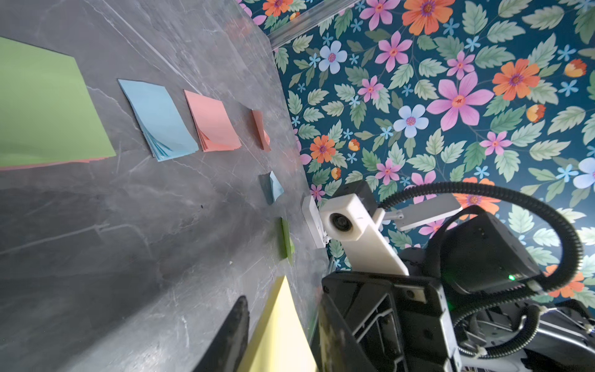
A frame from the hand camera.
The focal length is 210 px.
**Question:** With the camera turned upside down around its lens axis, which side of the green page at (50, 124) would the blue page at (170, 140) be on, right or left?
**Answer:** Left.

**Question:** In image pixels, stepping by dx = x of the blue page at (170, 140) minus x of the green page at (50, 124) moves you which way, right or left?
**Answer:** Right.

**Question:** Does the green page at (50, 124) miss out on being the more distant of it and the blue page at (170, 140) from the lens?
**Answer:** Yes.

